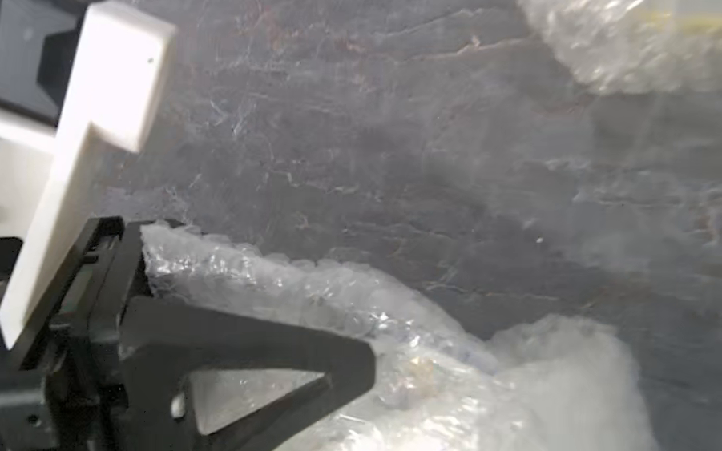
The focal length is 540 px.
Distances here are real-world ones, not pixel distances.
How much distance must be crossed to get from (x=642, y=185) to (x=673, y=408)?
81 mm

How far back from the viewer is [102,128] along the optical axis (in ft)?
0.401

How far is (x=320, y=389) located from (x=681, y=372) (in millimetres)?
134

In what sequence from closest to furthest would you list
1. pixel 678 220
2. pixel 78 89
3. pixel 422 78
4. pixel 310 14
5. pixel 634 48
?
pixel 78 89 → pixel 634 48 → pixel 678 220 → pixel 422 78 → pixel 310 14

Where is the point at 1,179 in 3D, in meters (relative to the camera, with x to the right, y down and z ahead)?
(-0.097, -0.012, 0.131)

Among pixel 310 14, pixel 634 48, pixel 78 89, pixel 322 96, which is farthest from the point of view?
pixel 310 14

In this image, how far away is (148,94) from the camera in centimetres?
12.2

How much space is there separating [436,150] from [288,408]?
0.518ft

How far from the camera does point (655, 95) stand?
250 millimetres

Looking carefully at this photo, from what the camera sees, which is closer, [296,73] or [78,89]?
[78,89]

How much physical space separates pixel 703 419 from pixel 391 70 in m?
0.203

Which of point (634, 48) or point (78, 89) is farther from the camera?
point (634, 48)

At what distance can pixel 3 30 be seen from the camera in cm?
11.6

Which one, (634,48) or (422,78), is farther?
(422,78)

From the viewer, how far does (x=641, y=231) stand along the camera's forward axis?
9.20 inches

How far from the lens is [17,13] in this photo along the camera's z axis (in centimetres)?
11.5

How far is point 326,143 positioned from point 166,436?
19.7cm

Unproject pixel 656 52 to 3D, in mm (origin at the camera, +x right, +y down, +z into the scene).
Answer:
(94, -52, 197)

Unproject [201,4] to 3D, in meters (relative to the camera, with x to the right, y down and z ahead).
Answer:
(-0.123, -0.155, 0.397)

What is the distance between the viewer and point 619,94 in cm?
25.6

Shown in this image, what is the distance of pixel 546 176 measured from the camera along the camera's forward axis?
25.6 cm

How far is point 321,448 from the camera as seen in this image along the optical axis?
18.8cm
